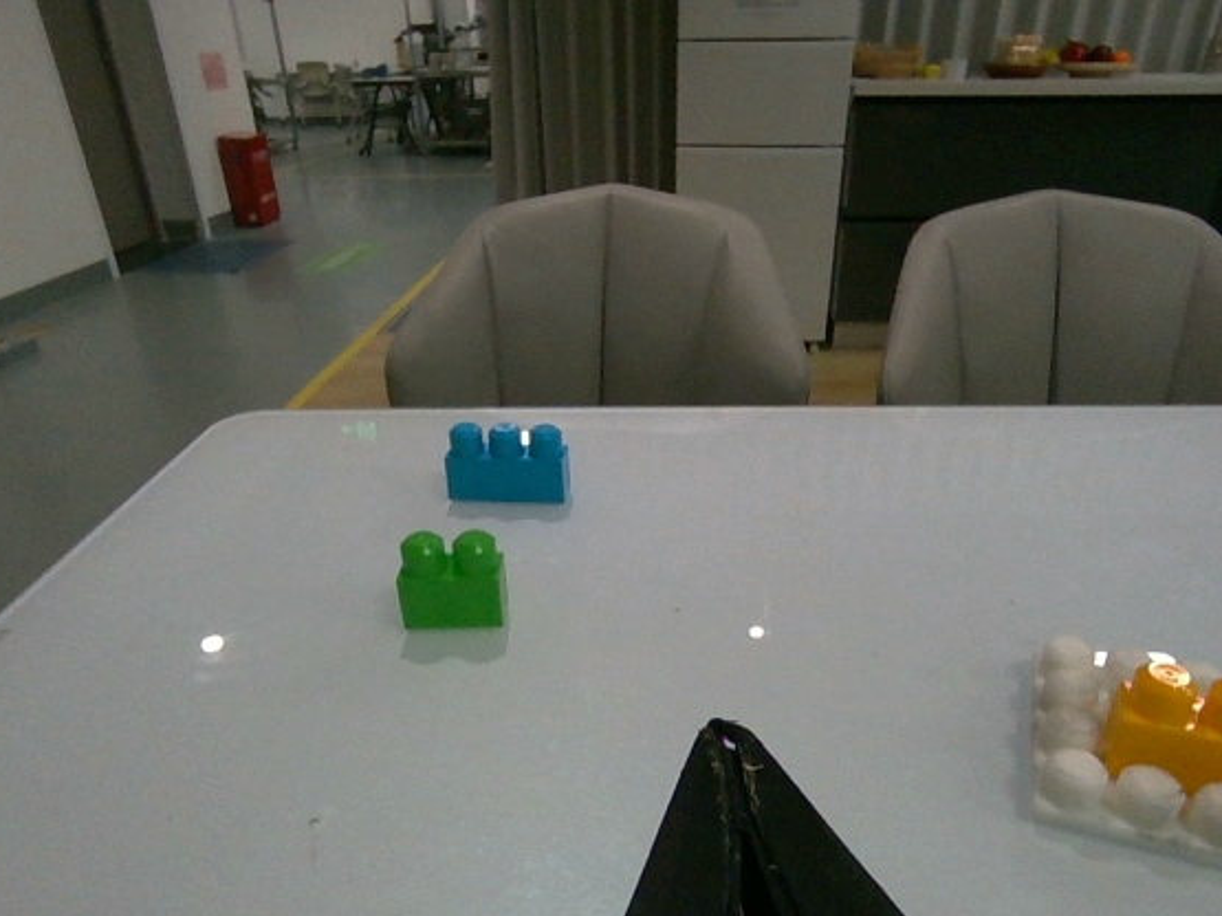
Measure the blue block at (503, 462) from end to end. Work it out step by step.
Real size ≈ 9.7 cm
Edge pixels: (445, 461), (566, 465)
Apparent size = √((566 − 445)² + (465 − 461)²) = 121 px
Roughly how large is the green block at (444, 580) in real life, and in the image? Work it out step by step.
Real size ≈ 6.6 cm
Edge pixels: (397, 580), (505, 580)
Apparent size = 505 − 397 = 108 px
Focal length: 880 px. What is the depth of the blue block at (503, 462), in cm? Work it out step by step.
Distance = focal length × real size / apparent size = 880 × 9.7 / 121 = 70.5 cm
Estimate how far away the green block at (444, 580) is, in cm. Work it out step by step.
Distance = focal length × real size / apparent size = 880 × 6.6 / 108 = 53.8 cm
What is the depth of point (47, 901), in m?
0.390
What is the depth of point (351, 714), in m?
0.492
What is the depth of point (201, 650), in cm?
54.8
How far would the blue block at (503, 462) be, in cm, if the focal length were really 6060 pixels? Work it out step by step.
Distance = focal length × real size / apparent size = 6060 × 9.7 / 121 = 485.8 cm
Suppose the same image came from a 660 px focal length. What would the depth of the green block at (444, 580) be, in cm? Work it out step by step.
Distance = focal length × real size / apparent size = 660 × 6.6 / 108 = 40.3 cm
